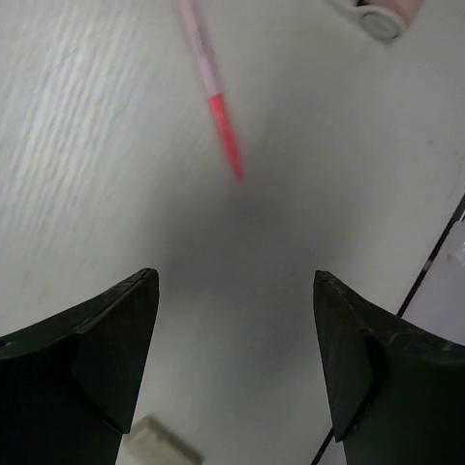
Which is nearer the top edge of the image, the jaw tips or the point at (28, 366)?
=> the jaw tips
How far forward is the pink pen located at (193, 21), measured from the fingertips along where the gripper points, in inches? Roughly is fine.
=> 4
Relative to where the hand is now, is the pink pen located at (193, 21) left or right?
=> left
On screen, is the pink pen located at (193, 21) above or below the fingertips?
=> above
